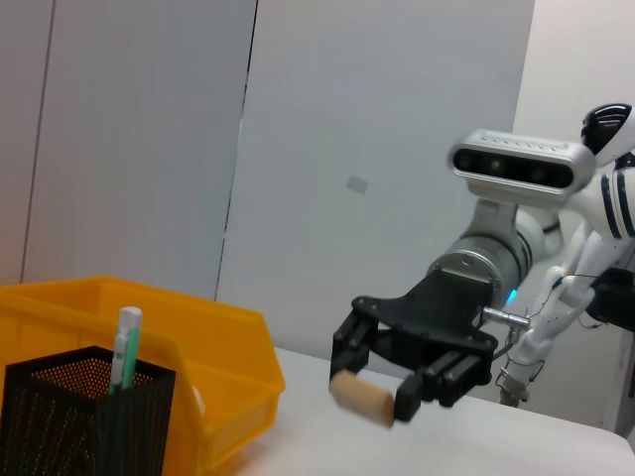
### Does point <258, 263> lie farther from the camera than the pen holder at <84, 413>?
yes

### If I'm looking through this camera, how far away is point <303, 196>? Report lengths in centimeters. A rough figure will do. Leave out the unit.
93

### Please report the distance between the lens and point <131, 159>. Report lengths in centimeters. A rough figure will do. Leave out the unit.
70

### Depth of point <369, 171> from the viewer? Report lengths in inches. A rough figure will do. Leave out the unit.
36

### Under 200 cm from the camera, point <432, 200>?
yes

